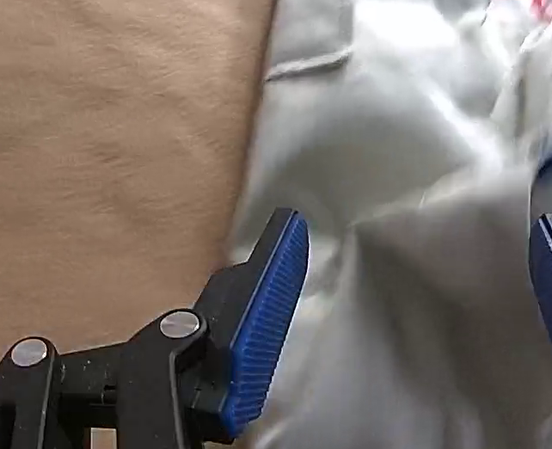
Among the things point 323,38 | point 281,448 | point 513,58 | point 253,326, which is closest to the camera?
point 253,326

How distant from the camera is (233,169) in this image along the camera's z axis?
22.3cm

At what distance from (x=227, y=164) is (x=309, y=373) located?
91 millimetres

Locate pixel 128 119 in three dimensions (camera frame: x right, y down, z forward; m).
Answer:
(-0.062, -0.040, 0.210)

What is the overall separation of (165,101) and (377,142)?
0.09 m

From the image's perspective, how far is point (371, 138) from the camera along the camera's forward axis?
0.706ft

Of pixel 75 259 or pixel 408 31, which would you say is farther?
pixel 408 31

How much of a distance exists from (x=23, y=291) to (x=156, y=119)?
0.295 ft

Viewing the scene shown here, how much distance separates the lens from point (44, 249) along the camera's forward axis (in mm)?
185

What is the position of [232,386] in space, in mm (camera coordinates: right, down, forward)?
(-8, 25, 79)

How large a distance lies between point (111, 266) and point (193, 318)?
4.61 inches

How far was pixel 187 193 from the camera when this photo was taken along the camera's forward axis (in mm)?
213

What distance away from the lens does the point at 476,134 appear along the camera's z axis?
0.25 meters

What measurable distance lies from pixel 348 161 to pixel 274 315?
0.413 ft

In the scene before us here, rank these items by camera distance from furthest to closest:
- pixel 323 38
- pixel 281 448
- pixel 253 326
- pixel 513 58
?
pixel 513 58, pixel 323 38, pixel 281 448, pixel 253 326

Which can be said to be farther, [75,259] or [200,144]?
[200,144]

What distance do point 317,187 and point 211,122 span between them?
2.13 inches

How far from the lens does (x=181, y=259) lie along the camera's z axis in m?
0.20

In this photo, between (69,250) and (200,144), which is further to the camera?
(200,144)

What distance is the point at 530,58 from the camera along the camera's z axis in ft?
0.92

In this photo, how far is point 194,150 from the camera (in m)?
0.22

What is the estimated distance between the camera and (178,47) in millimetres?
227

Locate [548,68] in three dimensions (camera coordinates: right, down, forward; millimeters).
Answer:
(155, -86, 265)
